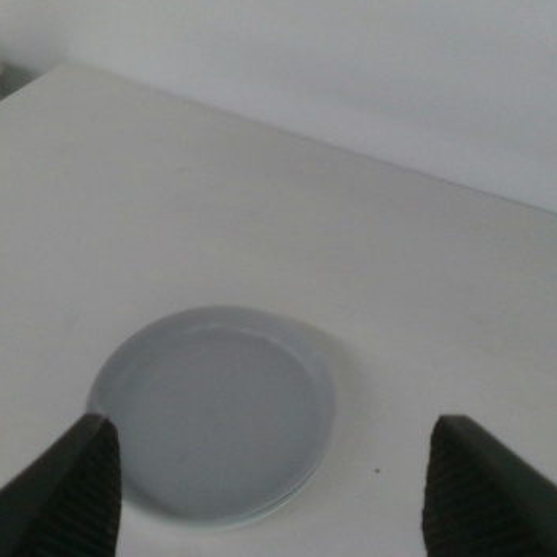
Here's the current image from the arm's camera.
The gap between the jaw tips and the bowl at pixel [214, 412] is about 429 millimetres.
